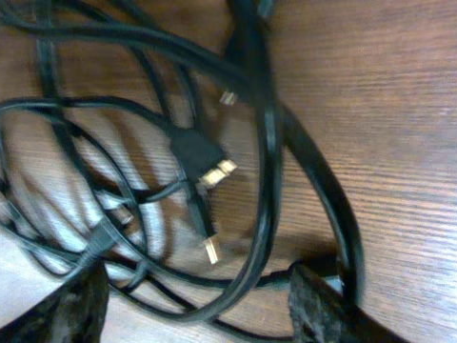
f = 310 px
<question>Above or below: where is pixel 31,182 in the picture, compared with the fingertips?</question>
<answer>above</answer>
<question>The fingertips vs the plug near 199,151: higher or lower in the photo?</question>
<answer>lower</answer>
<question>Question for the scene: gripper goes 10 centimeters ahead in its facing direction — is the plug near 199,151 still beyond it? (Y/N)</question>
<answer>N</answer>
